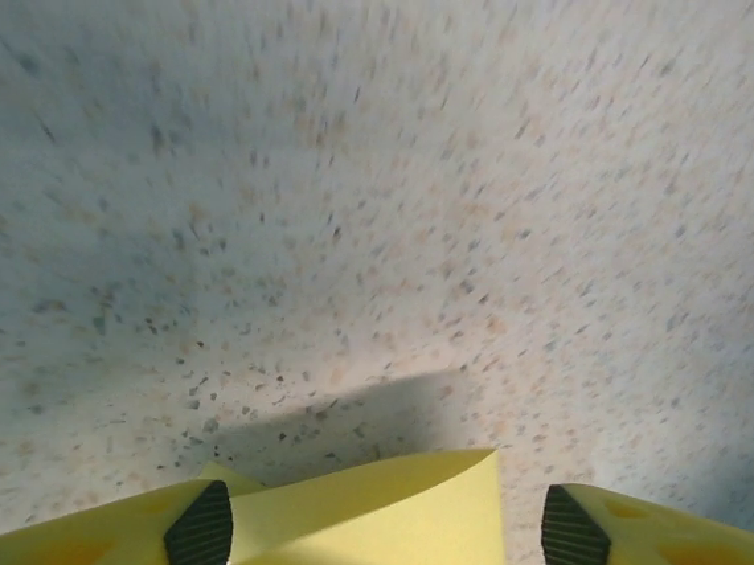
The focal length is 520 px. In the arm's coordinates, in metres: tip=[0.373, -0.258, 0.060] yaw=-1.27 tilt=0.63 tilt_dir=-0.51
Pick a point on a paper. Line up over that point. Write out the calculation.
Paper: pixel (381, 548)
Spot straight below the gripper: (297, 433)
Error right in the image ≈ 0.011 m
Error up in the image ≈ -0.020 m
Image right, in the arm's axes = (cos(yaw), sin(yaw)) = (cos(-1.27), sin(-1.27)) = (0.296, -0.955)
Image up, in the arm's axes = (-sin(yaw), cos(yaw)) = (0.955, 0.296)
Move = error right × image right + error up × image up = 0.011 × (0.296, -0.955) + (-0.020) × (0.955, 0.296) = (-0.016, -0.016) m
Goal = tip + move = (0.373, -0.258) + (-0.016, -0.016) = (0.357, -0.274) m
Length of the move = √((-0.016)² + (-0.016)²) = 0.023 m
Already lined up (within 0.02 m)? 0.023 ≥ 0.02, so no
